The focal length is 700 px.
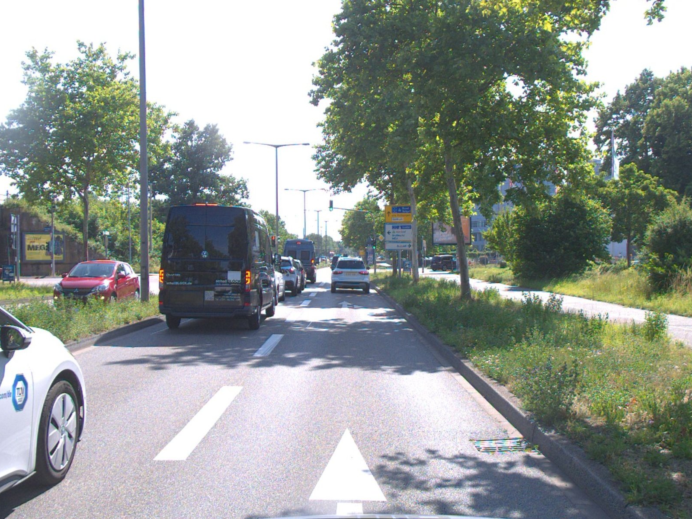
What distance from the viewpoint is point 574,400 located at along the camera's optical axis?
20.3 feet

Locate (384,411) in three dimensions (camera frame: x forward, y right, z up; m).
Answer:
(7.17, 0.40, -1.49)

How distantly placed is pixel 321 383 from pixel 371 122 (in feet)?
103

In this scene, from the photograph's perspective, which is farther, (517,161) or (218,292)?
(517,161)

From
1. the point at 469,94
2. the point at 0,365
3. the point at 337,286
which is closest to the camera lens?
the point at 0,365

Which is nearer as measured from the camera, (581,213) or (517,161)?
(517,161)

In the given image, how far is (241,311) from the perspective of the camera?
1423cm

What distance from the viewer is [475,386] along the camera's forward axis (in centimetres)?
873

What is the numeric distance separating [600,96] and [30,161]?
28.3m

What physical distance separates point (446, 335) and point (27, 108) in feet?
110

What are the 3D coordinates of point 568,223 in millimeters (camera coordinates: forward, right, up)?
(36630, 11712, 1800)

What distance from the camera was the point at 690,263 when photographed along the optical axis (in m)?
23.2

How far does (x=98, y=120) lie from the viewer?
1357 inches

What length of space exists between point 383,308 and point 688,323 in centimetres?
902

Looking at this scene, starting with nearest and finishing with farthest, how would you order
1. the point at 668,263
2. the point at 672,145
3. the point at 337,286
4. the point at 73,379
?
1. the point at 73,379
2. the point at 668,263
3. the point at 337,286
4. the point at 672,145

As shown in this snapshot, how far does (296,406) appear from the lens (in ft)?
24.4

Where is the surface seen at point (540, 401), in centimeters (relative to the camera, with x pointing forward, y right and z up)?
(636, 178, -124)

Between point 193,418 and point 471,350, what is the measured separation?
190 inches

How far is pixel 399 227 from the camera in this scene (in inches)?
1870

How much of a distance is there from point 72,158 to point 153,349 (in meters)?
26.3

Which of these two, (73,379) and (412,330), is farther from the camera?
(412,330)

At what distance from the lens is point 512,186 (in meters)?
19.1

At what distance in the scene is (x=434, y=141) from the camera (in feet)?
72.0
